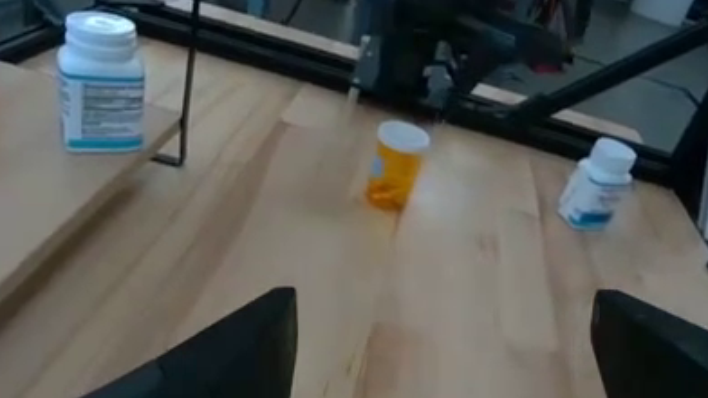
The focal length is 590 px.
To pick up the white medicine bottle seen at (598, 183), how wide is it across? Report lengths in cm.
5.1 cm.
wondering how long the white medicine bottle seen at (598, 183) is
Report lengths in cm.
9.3 cm.
